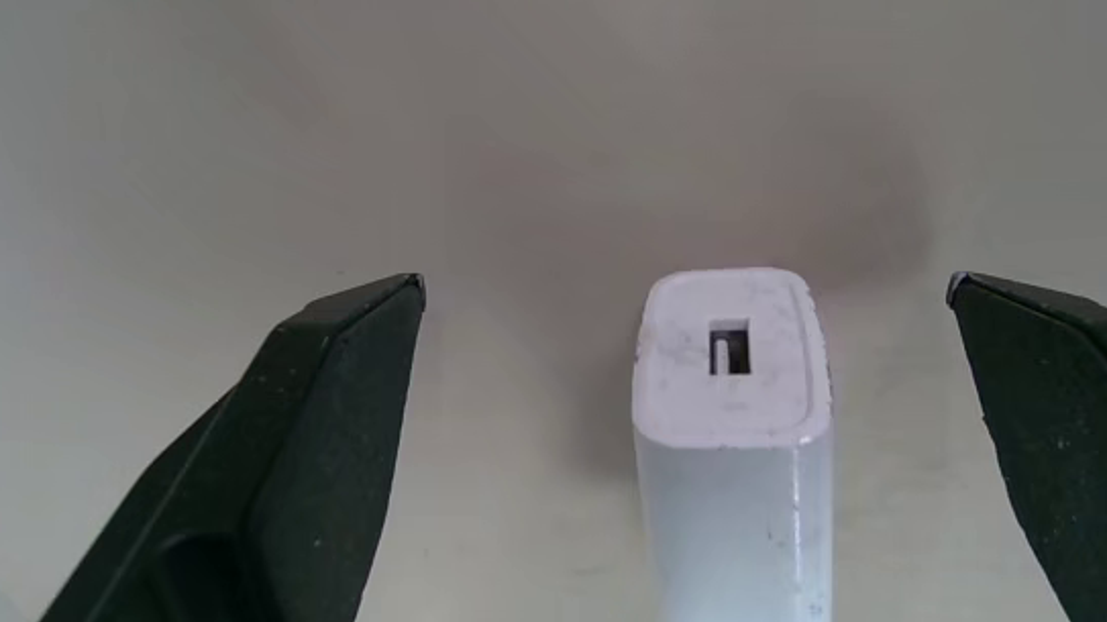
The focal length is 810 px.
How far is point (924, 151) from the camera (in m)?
0.106
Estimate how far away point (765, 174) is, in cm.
11.0
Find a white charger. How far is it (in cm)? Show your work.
Pixel: (728, 380)
Edge pixels: (643, 492), (830, 492)
Size in pixels = 830 - 643 = 187 px
Actual size ~ 2.3 cm
Depth = focal length * actual size / size in pixels = 810 * 2.3 / 187 = 10.0 cm
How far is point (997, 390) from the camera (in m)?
0.092
